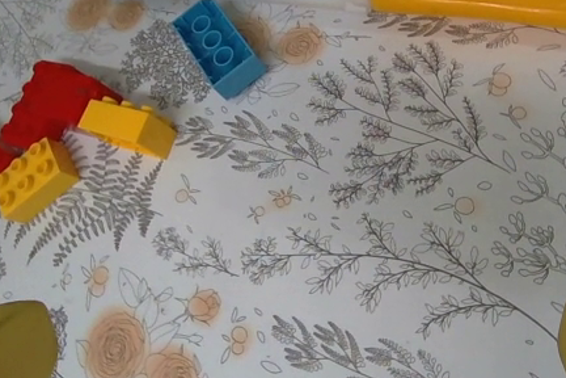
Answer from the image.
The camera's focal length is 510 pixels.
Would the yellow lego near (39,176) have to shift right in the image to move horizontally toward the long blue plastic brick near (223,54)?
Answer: Yes.
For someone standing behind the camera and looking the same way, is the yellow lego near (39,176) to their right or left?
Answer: Left.
